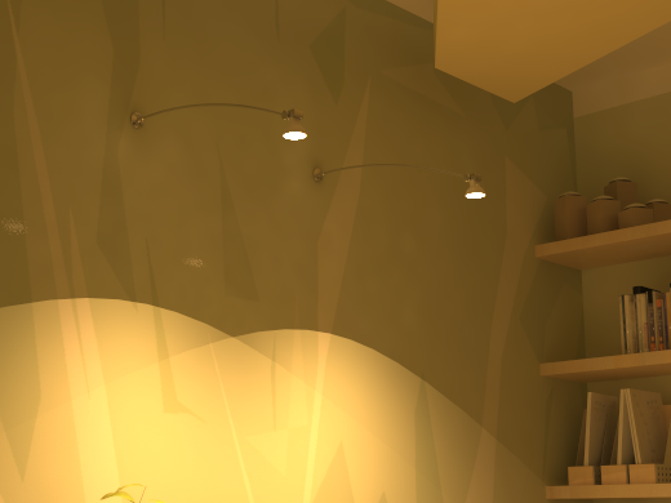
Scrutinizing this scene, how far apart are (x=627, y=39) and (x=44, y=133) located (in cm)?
162

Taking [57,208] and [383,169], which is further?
[383,169]

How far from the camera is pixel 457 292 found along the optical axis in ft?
11.5

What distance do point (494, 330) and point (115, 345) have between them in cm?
150

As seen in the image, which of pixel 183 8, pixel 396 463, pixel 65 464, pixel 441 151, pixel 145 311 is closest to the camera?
pixel 65 464

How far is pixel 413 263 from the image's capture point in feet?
11.1

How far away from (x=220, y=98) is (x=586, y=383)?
71.7 inches

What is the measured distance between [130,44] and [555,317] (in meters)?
1.87

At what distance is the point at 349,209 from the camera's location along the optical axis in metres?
3.19

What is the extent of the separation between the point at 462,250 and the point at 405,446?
686mm

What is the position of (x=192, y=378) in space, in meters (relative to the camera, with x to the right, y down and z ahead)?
(-0.33, 0.30, 2.66)

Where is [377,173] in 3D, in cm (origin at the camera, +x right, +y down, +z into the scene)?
(12, -22, 331)

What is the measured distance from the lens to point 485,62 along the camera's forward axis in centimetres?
331

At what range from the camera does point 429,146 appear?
11.6ft

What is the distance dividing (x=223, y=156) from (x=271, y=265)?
30cm

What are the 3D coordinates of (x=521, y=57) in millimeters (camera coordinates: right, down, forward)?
(522, -544, 3281)

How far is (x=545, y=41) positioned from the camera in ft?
10.4

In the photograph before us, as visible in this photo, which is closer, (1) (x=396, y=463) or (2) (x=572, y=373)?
(1) (x=396, y=463)

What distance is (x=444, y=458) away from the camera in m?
3.33

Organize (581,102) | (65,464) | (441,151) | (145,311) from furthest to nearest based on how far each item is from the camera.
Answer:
(581,102) → (441,151) → (145,311) → (65,464)

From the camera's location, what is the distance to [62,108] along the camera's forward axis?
250cm

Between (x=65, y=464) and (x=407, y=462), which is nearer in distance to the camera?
(x=65, y=464)

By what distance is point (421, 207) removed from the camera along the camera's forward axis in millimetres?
3441
